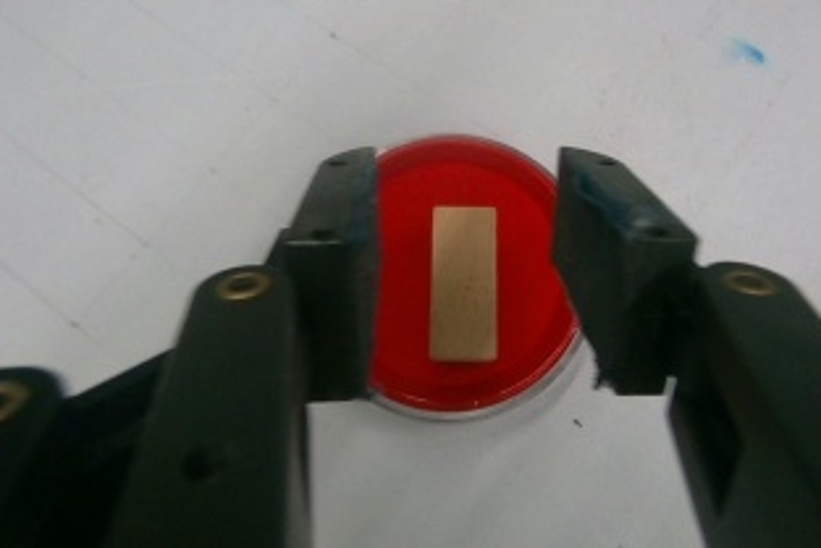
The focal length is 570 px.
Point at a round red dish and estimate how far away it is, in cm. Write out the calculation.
Pixel: (439, 171)
Edges: (471, 414), (481, 139)
Span in pixels = √((481 - 471)² + (414 - 139)²) = 275 px
True span ≈ 7.5 cm
Distance from the camera = focal length · true span / span in pixels = 570 · 7.5 / 275 = 15.5 cm
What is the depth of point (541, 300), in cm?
15.2
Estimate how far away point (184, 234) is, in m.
0.172
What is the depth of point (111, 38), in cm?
19.1
